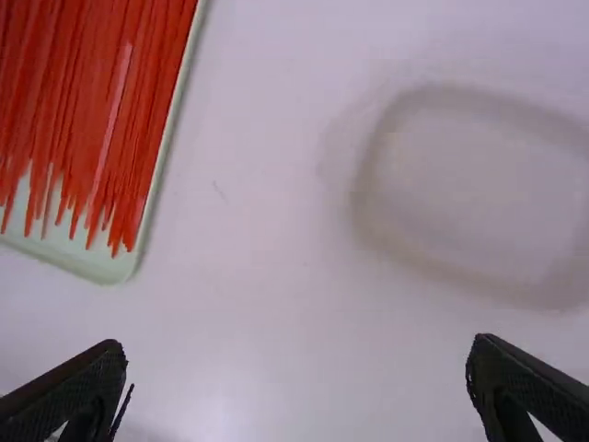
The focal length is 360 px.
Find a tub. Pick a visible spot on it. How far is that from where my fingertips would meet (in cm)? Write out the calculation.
Where the fingertips would meet: at (298, 357), depth ≈ 9.5 cm
Tub: at (469, 193), depth ≈ 27.6 cm
Forward = object depth - fingertip depth = 27.6 - 9.5 = 18.1 cm
Right of the fingertips ≈ 13.3 cm
Down from the fingertips ≈ -5.9 cm
Straight-line distance = sqrt(forward^2 + right^2 + down^2) = sqrt(18.1^2 + 13.3^2 + (-5.9)^2) = 23.2 cm
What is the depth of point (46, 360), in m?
0.363
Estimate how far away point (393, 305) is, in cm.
29.7
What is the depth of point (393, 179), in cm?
28.6
